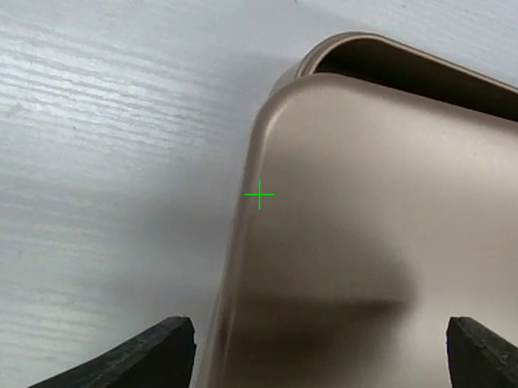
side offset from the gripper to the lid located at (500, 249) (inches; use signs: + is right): +2
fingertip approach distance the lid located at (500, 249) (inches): 1
